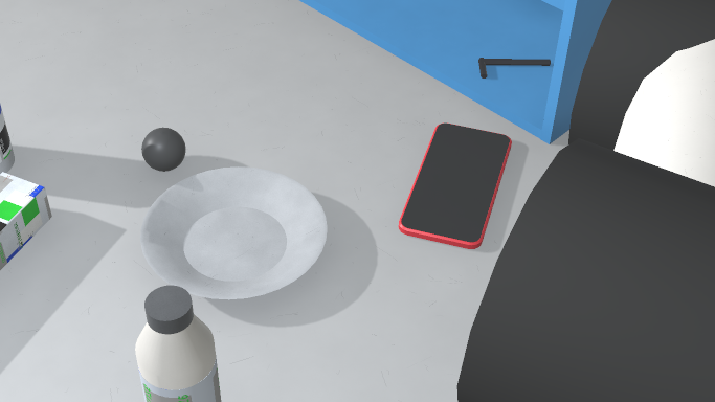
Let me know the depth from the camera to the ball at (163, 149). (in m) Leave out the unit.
0.941
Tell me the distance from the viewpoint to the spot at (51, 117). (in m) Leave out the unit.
1.021
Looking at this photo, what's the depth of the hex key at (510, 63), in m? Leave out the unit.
1.073
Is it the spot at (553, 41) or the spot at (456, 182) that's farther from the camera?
spot at (553, 41)
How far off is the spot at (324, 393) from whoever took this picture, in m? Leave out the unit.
0.794
